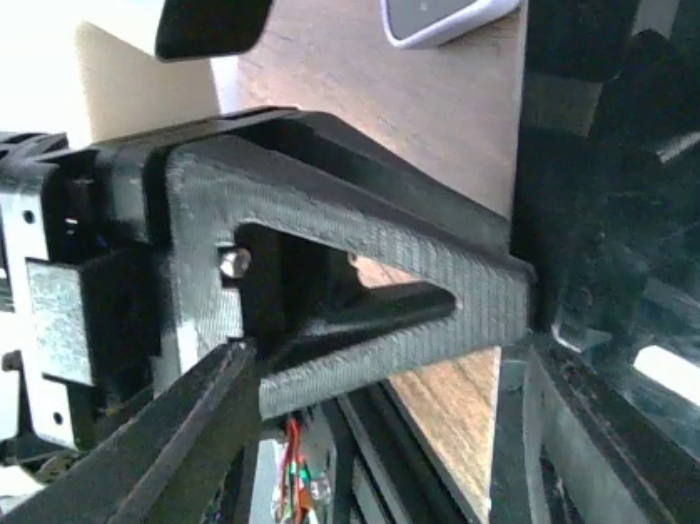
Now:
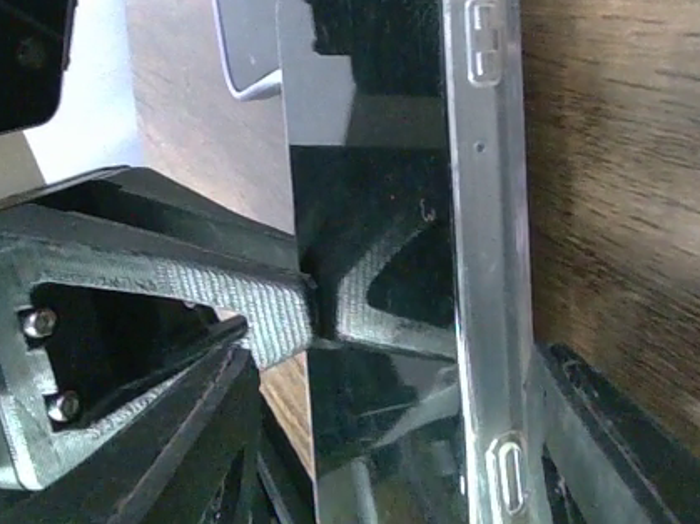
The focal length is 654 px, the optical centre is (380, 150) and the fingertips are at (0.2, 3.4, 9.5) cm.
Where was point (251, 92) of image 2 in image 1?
[414, 40]
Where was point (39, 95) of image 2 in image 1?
[251, 23]
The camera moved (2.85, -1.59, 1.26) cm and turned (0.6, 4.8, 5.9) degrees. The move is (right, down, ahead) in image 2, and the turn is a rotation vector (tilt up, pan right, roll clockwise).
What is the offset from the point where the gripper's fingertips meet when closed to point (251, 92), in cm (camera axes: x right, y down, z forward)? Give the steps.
Match in image 1: (414, 40)
Lens distortion: small
Corrected for the turn = (414, 40) rotated by (-0.6, -4.8, -5.9) degrees = (348, 47)
Parallax in x = 348 − 251 = 97 px
Pixels from centre = 348 − 380 = -32 px
Depth = (focal length × move right − pixels from centre × move ahead) / parallax = (654 × 2.85 − (-32) × 1.26) / 97 = (1863.9 − (-40.32)) / 97 = 1904.22 / 97 = 19.6 cm
Right of the camera = (x − centre x) × depth / focal length = (251 − 380) × 19.6 / 654 = -3.9 cm
Down from the camera = (y − centre y) × depth / focal length = (92 − 150) × 19.6 / 654 = -1.7 cm
From the fingertips = (right, down, depth) − fingertips = (-3.9, -1.7, 19.6) − (0.2, 3.4, 9.5) = (-4.1, -5.1, 10.1) cm
If I closed now, would that point be between the fingertips? no
